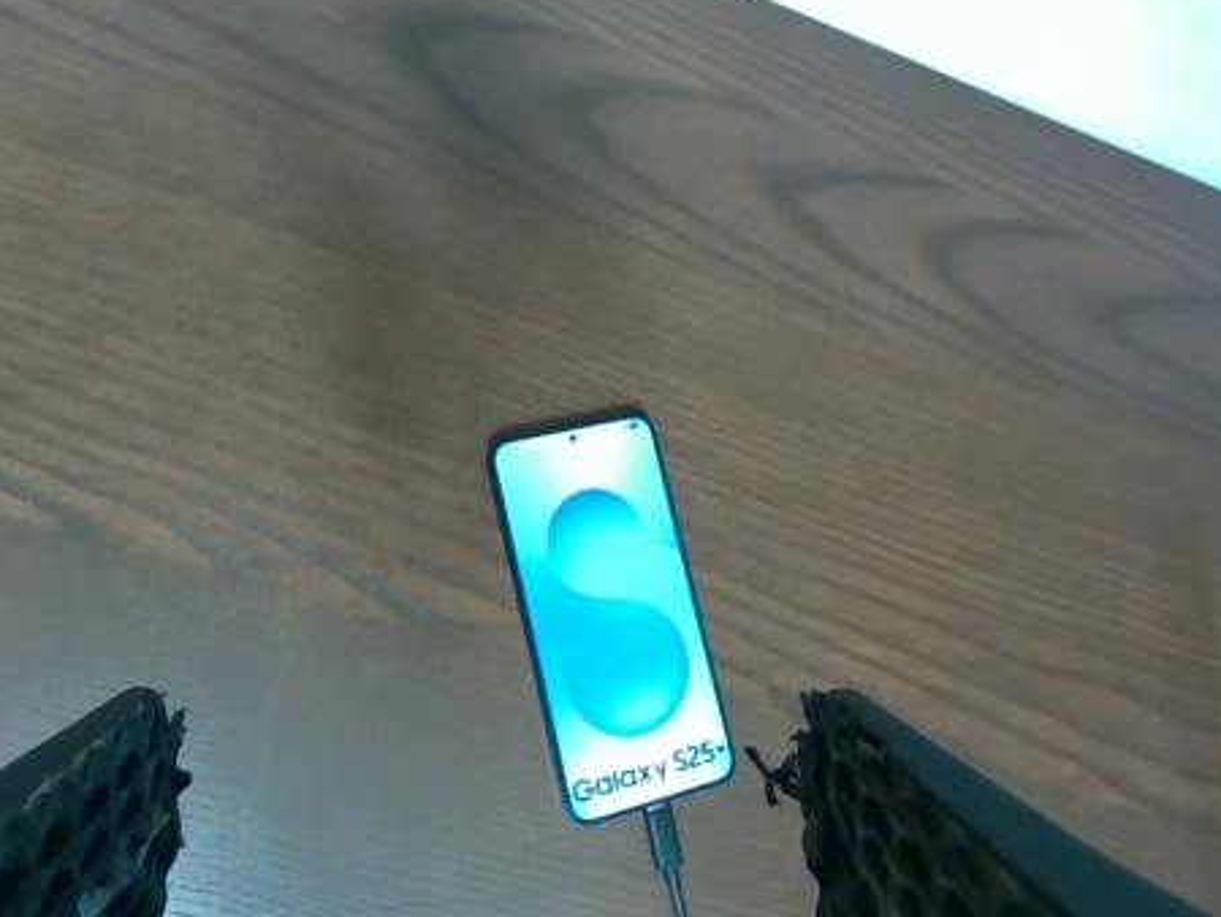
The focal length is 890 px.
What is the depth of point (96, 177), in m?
0.358
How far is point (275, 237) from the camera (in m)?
0.371
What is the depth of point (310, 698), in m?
0.339
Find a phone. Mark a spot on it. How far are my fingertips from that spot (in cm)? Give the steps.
Where the fingertips would meet: at (474, 742), depth ~ 9.5 cm
Phone: at (633, 714), depth ~ 35.8 cm
Ahead = object depth - fingertip depth = 35.8 - 9.5 = 26.3 cm
Right of the fingertips ~ 6.2 cm
Down from the fingertips ~ 8.2 cm
Straight-line distance = sqrt(ahead**2 + right**2 + down**2) = sqrt(26.3**2 + 6.2**2 + 8.2**2) = 28.2 cm
